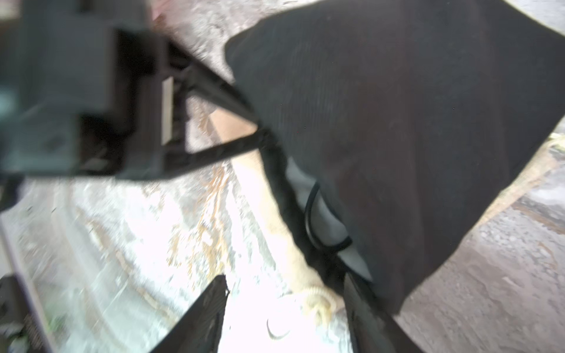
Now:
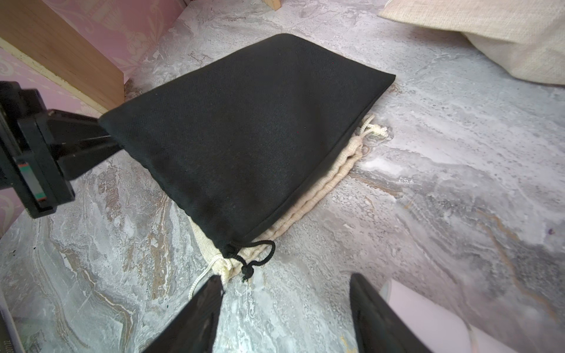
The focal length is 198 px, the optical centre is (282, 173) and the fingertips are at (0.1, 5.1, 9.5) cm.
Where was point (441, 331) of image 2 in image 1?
out of view
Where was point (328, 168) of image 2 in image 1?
[495, 194]
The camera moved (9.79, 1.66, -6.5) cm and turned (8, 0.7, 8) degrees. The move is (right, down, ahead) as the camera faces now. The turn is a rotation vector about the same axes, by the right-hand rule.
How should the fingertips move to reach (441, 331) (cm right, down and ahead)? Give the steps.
In image 1: out of view, so can't triangulate
Depth by eye ≈ 10.0 cm
Right of the camera ≈ 8.0 cm
Down from the camera ≈ 7.5 cm
Offset = (right, down, depth) − fingertips = (8.0, 7.5, 10.0) − (0.1, 5.1, 9.5) = (7.9, 2.4, 0.5) cm
Is that point where the fingertips would close? no
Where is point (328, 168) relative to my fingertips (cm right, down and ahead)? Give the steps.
In image 1: (495, 194)
Lens distortion: small
With the camera's turn undone = (495, 194) rotated by (-8, -0.7, -8) degrees = (496, 192)
Parallax in x = 496 − 328 = 168 px
Pixels from centre = 496 − 282 = 214 px
Depth = (focal length × move right − pixels from centre × move ahead) ÷ parallax = (198 × 9.79 − 214 × (-6.5)) ÷ 168 = (1938.42 − (-1391)) ÷ 168 = 3329.42 ÷ 168 = 19.8 cm
Right of the camera = (x − centre x) × depth ÷ focal length = (328 − 282) × 19.8 ÷ 198 = 4.6 cm
Down from the camera = (y − centre y) × depth ÷ focal length = (168 − 173) × 19.8 ÷ 198 = -0.5 cm
Offset = (right, down, depth) − fingertips = (4.6, -0.5, 19.8) − (0.1, 5.1, 9.5) = (4.5, -5.6, 10.3) cm
Is that point where the fingertips would close? no
